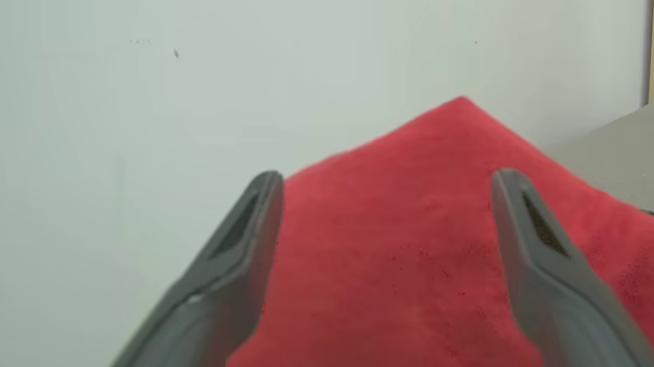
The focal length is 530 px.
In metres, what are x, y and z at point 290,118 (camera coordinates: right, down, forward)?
(-0.047, -0.083, 0.690)

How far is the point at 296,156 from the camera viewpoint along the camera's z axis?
2.316ft

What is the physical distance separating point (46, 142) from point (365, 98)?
416mm

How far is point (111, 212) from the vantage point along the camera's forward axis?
1.832 feet

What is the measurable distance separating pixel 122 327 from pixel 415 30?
0.568 metres

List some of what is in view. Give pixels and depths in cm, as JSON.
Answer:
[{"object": "clothing", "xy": [403, 322], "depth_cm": 14.0}]

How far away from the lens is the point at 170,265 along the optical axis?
611 mm

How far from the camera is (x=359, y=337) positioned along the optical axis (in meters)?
0.141

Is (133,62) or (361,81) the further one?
(361,81)

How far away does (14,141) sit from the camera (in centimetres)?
49.0

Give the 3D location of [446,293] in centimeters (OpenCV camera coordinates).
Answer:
(3.1, 2.9, 13.8)

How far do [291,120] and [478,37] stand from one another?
16.84 inches

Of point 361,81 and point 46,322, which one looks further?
point 361,81

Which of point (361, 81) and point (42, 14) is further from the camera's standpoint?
point (361, 81)

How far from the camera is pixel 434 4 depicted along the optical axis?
2.717 ft

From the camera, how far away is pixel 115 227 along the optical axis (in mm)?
564

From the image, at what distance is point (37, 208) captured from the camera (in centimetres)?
51.3

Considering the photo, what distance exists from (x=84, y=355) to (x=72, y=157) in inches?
7.90
